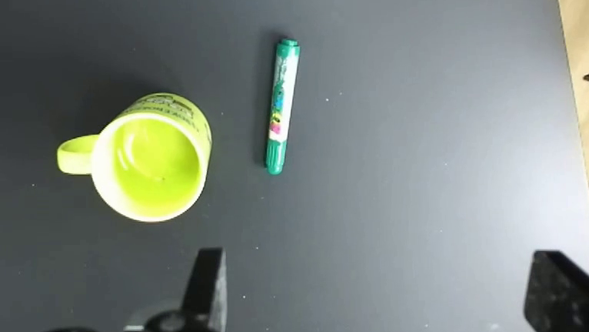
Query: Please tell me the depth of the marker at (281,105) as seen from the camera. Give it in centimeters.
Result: 49.5 centimeters
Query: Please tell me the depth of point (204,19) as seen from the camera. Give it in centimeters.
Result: 48.9 centimeters
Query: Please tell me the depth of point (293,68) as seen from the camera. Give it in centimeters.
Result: 48.9 centimeters
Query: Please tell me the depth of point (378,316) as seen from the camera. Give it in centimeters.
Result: 58.7 centimeters
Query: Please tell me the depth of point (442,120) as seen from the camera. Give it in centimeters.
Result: 53.0 centimeters
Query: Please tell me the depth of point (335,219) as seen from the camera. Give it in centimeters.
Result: 55.1 centimeters
